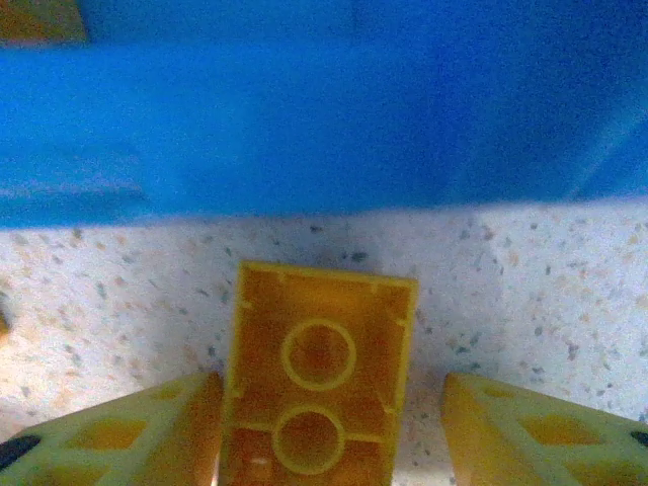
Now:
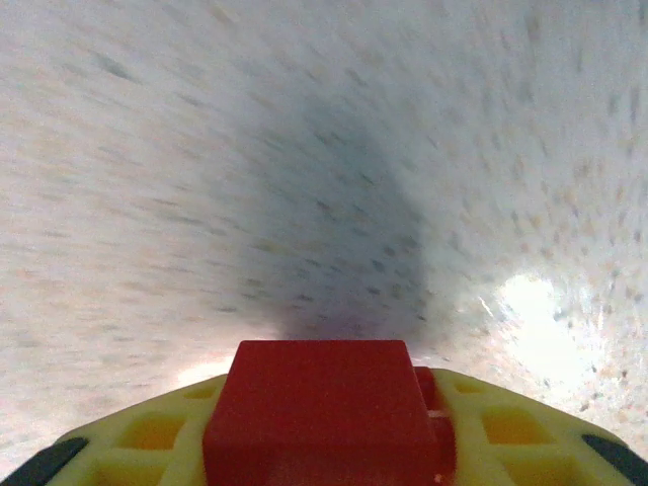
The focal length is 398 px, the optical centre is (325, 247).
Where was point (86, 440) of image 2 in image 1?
on the gripper
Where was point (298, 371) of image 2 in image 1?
on the gripper
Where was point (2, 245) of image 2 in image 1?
out of view
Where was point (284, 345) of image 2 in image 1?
on the gripper
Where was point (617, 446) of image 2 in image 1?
on the gripper
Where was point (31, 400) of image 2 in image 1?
out of view
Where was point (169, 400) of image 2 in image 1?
on the gripper
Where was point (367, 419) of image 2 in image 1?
on the gripper
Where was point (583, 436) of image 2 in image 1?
on the gripper
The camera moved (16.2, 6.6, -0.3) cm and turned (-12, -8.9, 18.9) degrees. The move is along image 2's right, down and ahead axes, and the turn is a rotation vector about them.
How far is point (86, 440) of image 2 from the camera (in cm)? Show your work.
Same point in image 1: it moves with the camera, so can't triangulate
Depth ≈ 6.2 cm
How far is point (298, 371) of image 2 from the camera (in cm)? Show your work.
Same point in image 1: it moves with the camera, so can't triangulate
Depth ≈ 7.6 cm
